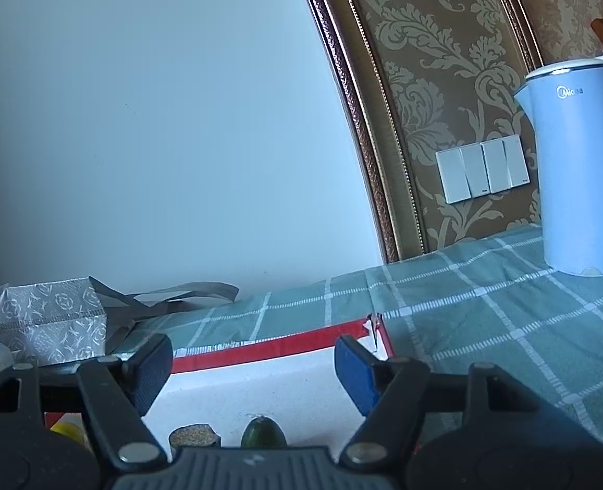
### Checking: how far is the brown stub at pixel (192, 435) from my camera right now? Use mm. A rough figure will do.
approximately 234mm

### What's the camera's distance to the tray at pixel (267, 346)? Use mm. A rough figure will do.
approximately 356mm

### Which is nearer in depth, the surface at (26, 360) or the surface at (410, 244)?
the surface at (26, 360)

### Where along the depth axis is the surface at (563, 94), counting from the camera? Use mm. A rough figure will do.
approximately 325mm

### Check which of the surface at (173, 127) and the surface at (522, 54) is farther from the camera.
the surface at (173, 127)

